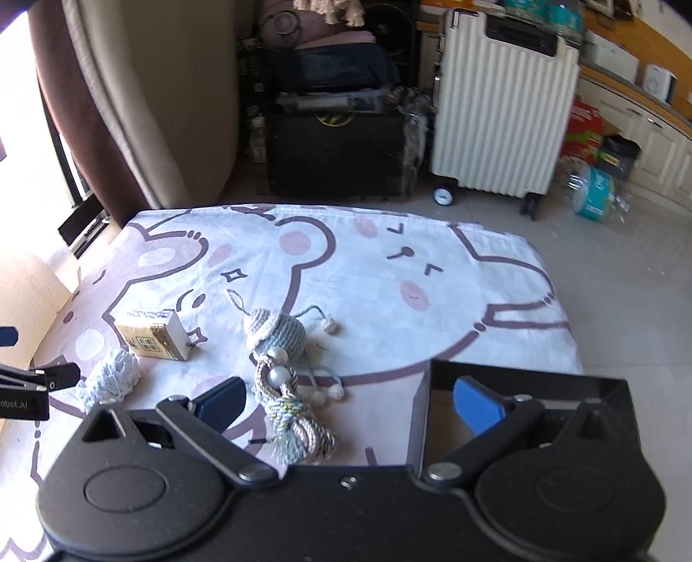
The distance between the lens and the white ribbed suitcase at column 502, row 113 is 61.9 cm.
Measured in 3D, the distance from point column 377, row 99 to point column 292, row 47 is 26.4 cm.
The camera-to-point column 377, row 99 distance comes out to 67.9 cm.
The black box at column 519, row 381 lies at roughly 22.9 cm from the camera.
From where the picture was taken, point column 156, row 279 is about 38.1 cm away.
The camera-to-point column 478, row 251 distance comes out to 41.8 cm.
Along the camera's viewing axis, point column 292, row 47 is 61.5 cm out.
